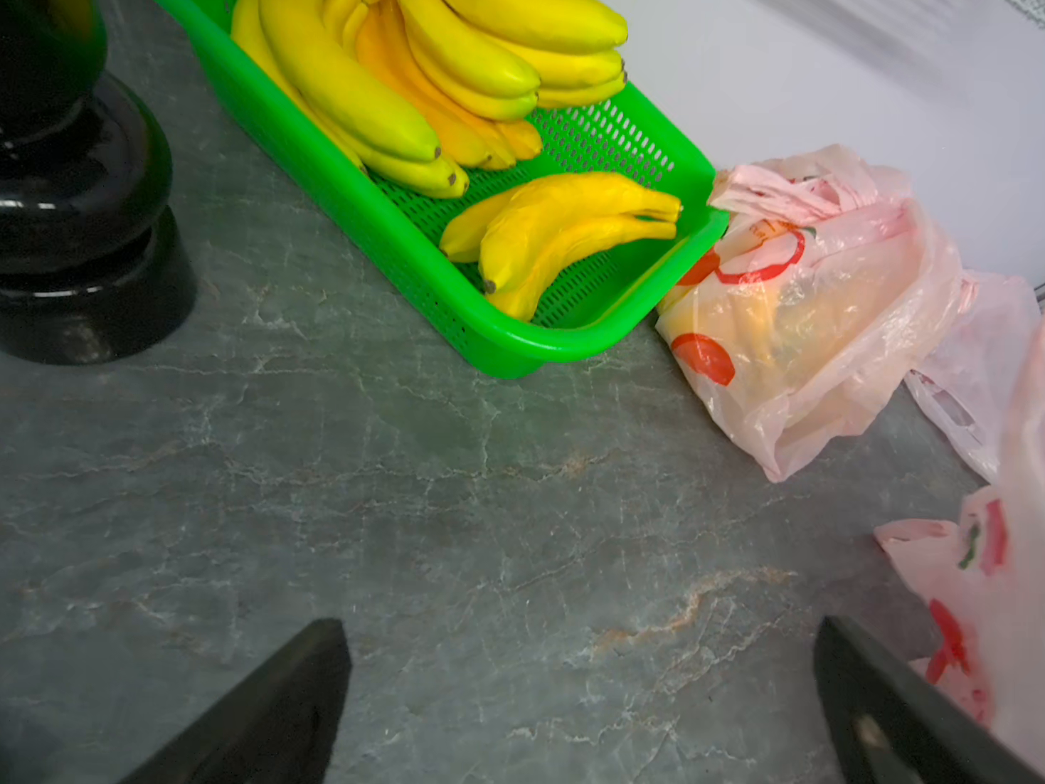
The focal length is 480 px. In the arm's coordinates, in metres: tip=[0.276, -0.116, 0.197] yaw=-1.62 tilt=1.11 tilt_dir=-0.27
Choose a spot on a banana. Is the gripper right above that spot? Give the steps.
Banana: pixel (518, 9)
Spot straight below the gripper: (416, 691)
Gap right in the picture ~ -0.019 m, after correcting for the viewing angle (in raw pixels, the point is right of the landing spot)
Gap up in the picture ~ 0.362 m
Picture right, in the arm's axes = (cos(yaw), sin(yaw)) = (cos(-1.62), sin(-1.62)) = (-0.049, -0.999)
Picture up, in the arm's axes = (-sin(yaw), cos(yaw)) = (0.999, -0.049)
Move = gap right * picture right + gap up * picture up = -0.019 * (-0.049, -0.999) + 0.362 * (0.999, -0.049) = (0.363, 0.001) m
Target = tip + move = (0.276, -0.116) + (0.363, 0.001) = (0.639, -0.115) m
Distance to move = sqrt(0.363**2 + 0.001**2) = 0.363 m
Lined up (within 0.02 m)? 0.363 >= 0.02, so no
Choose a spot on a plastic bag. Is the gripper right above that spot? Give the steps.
Plastic bag: pixel (799, 323)
Spot straight below the gripper: (416, 691)
Gap right in the picture ~ 0.217 m
Gap up in the picture ~ 0.212 m
Picture right, in the arm's axes = (cos(yaw), sin(yaw)) = (cos(-1.62), sin(-1.62)) = (-0.049, -0.999)
Picture up, in the arm's axes = (-sin(yaw), cos(yaw)) = (0.999, -0.049)
Move = gap right * picture right + gap up * picture up = 0.217 * (-0.049, -0.999) + 0.212 * (0.999, -0.049) = (0.201, -0.227) m
Target = tip + move = (0.276, -0.116) + (0.201, -0.227) = (0.477, -0.343) m
Distance to move = sqrt(0.201**2 + (-0.227)**2) = 0.303 m
Lined up (within 0.02 m)? 0.303 >= 0.02, so no
